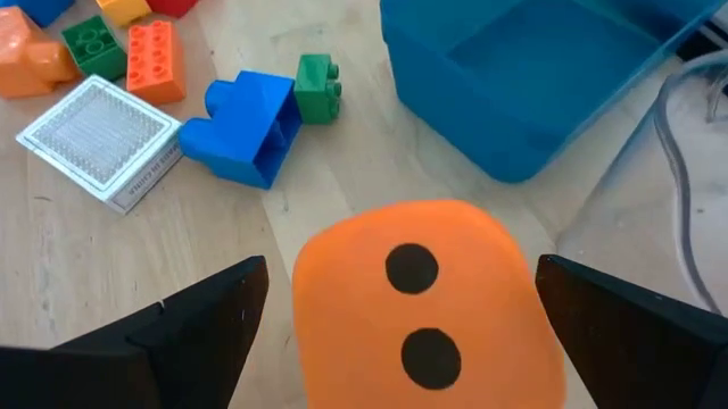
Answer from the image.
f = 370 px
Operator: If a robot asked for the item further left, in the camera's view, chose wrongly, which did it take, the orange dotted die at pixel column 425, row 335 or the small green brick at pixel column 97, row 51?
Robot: the orange dotted die
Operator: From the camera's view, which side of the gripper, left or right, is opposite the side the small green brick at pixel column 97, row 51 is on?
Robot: right
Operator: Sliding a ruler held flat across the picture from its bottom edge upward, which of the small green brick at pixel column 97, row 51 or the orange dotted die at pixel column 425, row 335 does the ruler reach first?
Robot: the orange dotted die
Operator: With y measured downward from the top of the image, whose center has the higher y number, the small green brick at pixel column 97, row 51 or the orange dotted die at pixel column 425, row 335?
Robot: the orange dotted die
